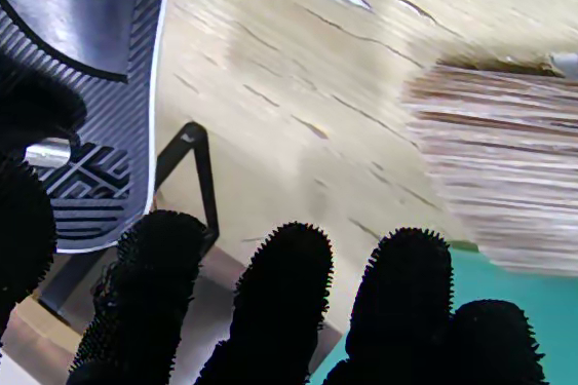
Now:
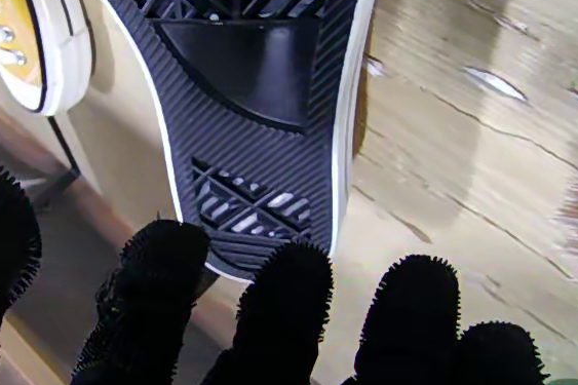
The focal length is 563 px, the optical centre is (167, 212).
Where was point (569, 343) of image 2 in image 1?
[436, 209]
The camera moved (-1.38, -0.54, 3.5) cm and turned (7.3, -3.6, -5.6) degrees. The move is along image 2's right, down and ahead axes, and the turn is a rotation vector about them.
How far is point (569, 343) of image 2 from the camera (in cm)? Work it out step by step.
In image 1: (436, 209)
Lens distortion: small
Without the rotation = (436, 209) rotated by (-7.3, 3.6, 5.6) degrees = (479, 311)
Disparity in x = 479 - 569 = -90 px
Pixels from centre = 479 - 167 = 312 px
Depth = (focal length * move right - pixels from centre * move ahead) / disparity = (563 * (-1.38) - 312 * 3.5) / (-90) = (-776.94 - 1092) / (-90) = -1868.94 / (-90) = 20.8 cm
